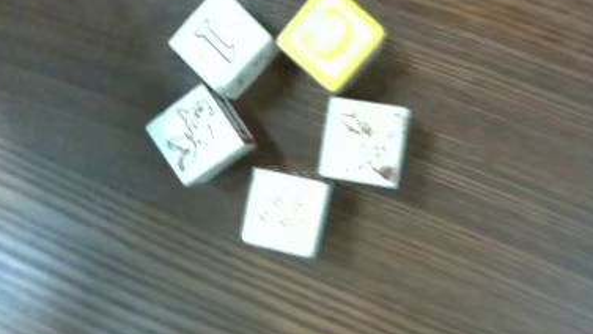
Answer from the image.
### Can you tell how far the yellow cube at (329, 33) is from the camera (millimeters)? Format: JSON
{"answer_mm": 194}

### How far from the camera would you say pixel (477, 251) is (millimeters)? Format: JSON
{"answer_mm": 221}

### How far back from the lens is pixel (7, 254) (millimeters)? Format: JSON
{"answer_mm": 249}

### Depth estimate for pixel (3, 281), please. In millimeters, please. Format: JSON
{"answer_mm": 250}

### In this picture, how far from the camera is pixel (513, 211) (millimeters)? Format: JSON
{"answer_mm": 218}

### Measure the straight-line distance from pixel (338, 267) to the yellow cube at (329, 33). In millimeters, please. Format: JSON
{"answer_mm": 100}

### Quick one: depth of pixel (147, 262) (millimeters)? Format: JSON
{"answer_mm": 239}

### From the camera, how far is pixel (439, 282) (millimeters)? Format: JSON
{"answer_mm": 223}

